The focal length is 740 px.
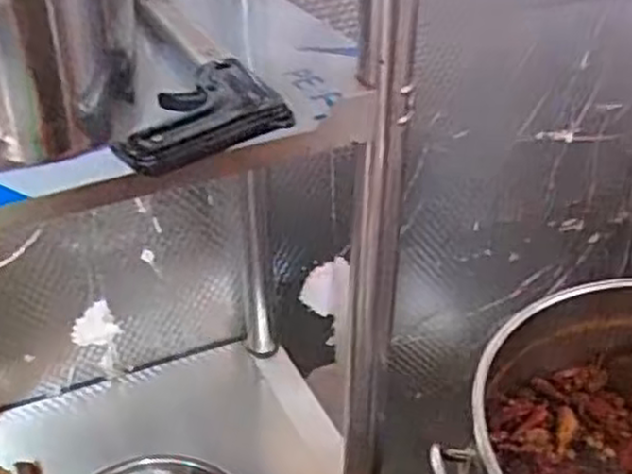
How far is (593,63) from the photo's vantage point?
1.026 meters

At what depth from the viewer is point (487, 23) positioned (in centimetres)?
92.1

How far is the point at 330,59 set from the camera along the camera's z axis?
53.1cm

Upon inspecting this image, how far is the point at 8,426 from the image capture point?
33.60 inches

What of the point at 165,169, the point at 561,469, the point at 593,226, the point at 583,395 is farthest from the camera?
the point at 593,226

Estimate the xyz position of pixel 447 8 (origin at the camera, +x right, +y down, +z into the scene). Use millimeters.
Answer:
(150, -263, 880)

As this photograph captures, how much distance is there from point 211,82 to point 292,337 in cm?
62.3

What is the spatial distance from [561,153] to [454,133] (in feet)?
0.724

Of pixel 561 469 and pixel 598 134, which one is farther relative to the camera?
pixel 598 134

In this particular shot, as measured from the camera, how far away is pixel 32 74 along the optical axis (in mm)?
393

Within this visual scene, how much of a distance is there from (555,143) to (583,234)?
20.0 cm

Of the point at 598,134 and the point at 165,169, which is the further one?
the point at 598,134

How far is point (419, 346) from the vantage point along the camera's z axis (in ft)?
3.861

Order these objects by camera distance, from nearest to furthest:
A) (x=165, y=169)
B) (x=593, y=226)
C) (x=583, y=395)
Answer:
(x=165, y=169)
(x=583, y=395)
(x=593, y=226)

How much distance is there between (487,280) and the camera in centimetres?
118.0

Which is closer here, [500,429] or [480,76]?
[500,429]

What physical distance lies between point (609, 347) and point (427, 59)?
414 millimetres

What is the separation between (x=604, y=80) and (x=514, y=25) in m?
0.190

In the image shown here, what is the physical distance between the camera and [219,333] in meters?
0.967

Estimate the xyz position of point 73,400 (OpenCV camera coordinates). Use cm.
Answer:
(-30.1, 20.4, 88.8)

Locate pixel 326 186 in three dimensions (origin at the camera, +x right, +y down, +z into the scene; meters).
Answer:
(0.011, -0.061, 0.898)

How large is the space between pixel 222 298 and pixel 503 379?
14.05 inches

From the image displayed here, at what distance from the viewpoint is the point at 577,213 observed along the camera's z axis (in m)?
1.189
